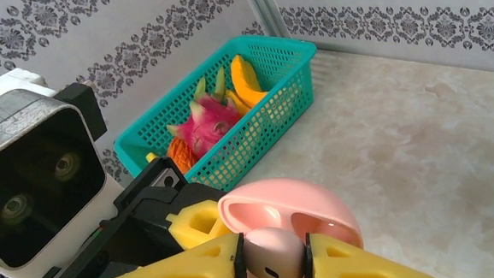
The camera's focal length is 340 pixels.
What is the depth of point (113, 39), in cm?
59.6
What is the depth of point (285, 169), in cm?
54.3
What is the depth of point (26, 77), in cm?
13.0
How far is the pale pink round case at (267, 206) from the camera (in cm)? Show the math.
Physical size ≈ 4.2 cm
Opposite edges: (220, 200), (354, 217)
Size in pixels = √((354 - 220)² + (217 - 200)²) = 135 px
Depth = focal length · physical size / size in pixels = 340 · 4.2 / 135 = 10.6 cm
